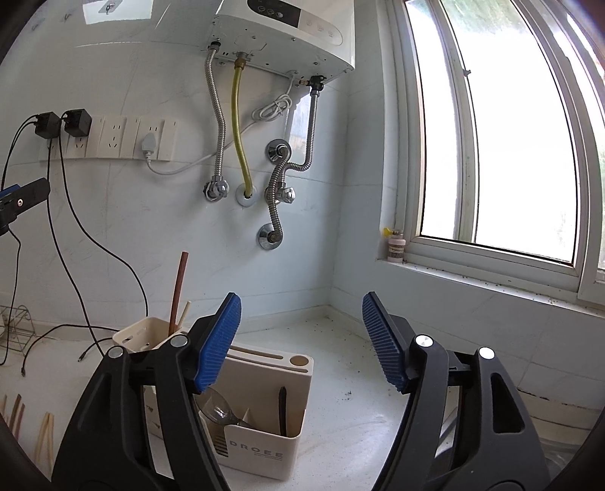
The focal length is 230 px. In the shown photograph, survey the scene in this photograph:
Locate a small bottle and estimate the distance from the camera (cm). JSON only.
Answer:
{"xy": [396, 247], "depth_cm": 53.8}

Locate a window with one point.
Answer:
(511, 132)

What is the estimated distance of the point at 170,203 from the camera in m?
0.423

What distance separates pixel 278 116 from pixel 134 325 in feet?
1.730

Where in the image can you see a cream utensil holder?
(265, 446)

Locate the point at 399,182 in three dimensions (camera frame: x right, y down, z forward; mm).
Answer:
(260, -148, 566)

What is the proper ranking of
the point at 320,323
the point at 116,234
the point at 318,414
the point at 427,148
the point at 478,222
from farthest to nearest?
the point at 320,323 > the point at 427,148 > the point at 478,222 > the point at 116,234 > the point at 318,414

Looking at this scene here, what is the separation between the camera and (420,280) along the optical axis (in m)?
0.452

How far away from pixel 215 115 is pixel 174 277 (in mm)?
356

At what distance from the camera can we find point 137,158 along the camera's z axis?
0.361 metres

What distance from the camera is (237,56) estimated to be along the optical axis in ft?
1.281

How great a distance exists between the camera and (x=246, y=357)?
0.203 metres

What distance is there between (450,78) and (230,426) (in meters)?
0.834

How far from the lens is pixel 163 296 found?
43.7 centimetres

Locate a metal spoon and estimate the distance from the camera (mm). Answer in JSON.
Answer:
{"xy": [217, 410], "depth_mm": 162}

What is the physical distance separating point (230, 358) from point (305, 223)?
449 millimetres

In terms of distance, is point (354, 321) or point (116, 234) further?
point (354, 321)

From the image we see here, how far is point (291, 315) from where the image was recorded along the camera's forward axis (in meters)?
0.624

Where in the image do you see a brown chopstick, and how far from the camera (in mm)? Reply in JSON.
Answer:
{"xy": [177, 291], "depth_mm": 243}

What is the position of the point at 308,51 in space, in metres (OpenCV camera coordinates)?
(0.017, -0.401, 0.379)

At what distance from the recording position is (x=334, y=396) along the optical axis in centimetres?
34.1

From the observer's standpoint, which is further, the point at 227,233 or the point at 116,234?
the point at 227,233

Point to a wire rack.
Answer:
[15, 329]
